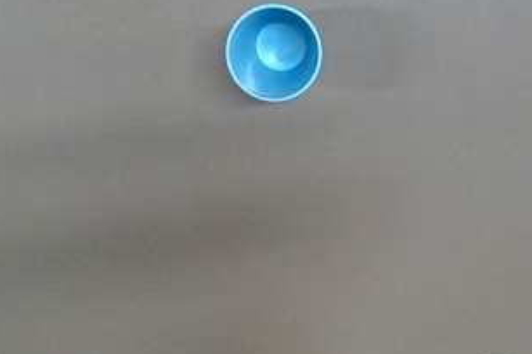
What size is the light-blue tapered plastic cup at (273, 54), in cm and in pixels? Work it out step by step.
True size ~ 8.6 cm
Edge pixels: (273, 4), (273, 101)
Apparent size = 101 - 4 = 97 px
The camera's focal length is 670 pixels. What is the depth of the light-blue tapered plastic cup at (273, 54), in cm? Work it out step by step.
Distance = focal length * true size / apparent size = 670 * 8.6 / 97 = 59.4 cm
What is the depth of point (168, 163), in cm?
66.1
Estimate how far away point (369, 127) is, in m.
0.650
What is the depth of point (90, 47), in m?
0.641
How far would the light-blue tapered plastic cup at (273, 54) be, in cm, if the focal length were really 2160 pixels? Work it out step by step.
Distance = focal length * true size / apparent size = 2160 * 8.6 / 97 = 191.5 cm
